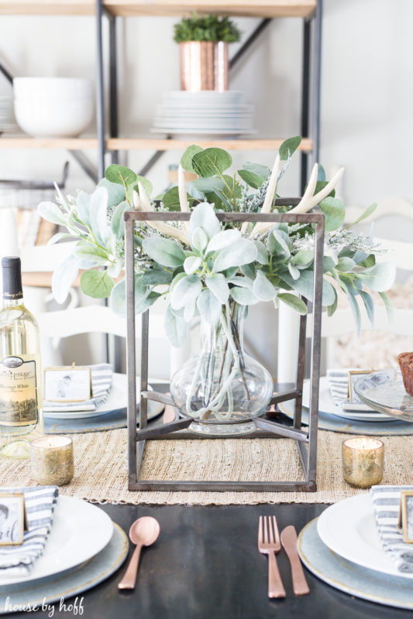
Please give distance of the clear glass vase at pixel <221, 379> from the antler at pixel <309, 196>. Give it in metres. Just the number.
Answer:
0.35
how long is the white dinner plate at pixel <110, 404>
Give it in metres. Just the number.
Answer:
0.25
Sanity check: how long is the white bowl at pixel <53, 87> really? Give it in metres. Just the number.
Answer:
0.26
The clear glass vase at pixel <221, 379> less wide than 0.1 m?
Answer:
nope
